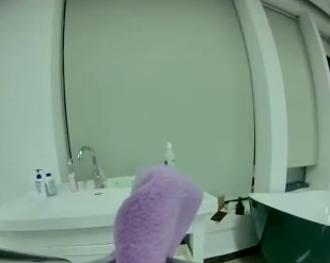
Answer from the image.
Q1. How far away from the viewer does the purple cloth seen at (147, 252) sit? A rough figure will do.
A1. 7 centimeters

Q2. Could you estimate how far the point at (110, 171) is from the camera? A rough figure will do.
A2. 110 centimeters

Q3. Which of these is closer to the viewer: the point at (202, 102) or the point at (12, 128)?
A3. the point at (12, 128)

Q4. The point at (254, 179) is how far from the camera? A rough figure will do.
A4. 139 centimeters

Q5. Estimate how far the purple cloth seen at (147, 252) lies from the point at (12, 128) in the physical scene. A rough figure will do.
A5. 124 centimeters

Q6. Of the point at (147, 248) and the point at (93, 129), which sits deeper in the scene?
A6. the point at (93, 129)

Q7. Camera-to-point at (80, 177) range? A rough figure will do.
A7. 104 centimeters

